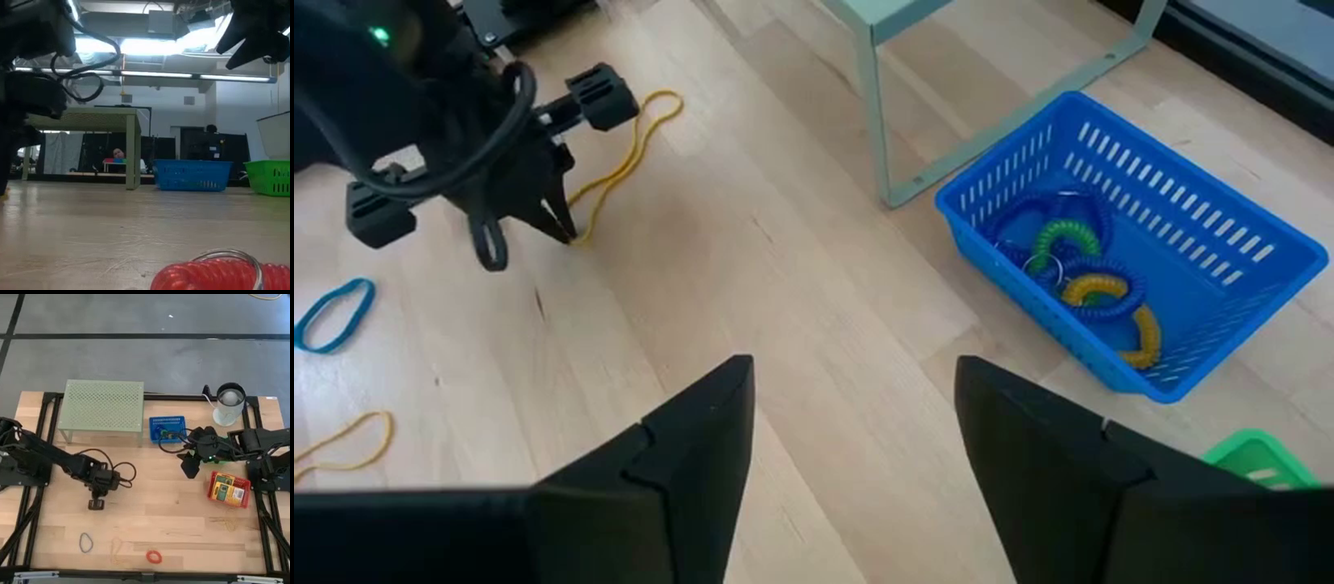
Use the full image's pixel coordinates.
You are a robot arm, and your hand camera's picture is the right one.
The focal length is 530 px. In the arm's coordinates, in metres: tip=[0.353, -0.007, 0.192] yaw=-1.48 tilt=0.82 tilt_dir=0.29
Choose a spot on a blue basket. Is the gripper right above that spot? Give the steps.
Blue basket: at (1205, 243)
Spot straight below the gripper: (907, 478)
Offset right in the picture ≈ 0.173 m
Offset up in the picture ≈ 0.119 m
Picture right, in the arm's axes = (cos(yaw), sin(yaw)) = (cos(-1.48), sin(-1.48)) = (0.091, -0.996)
Picture up, in the arm's axes = (-sin(yaw), cos(yaw)) = (0.996, 0.091)
Move = offset right × picture right + offset up × picture up = 0.173 × (0.091, -0.996) + 0.119 × (0.996, 0.091) = (0.134, -0.161) m
Target = tip + move = (0.353, -0.007) + (0.134, -0.161) = (0.487, -0.168) m
Length of the move = √(0.134² + (-0.161)²) = 0.209 m
Lined up (within 0.02 m)? 0.209 ≥ 0.02, so no
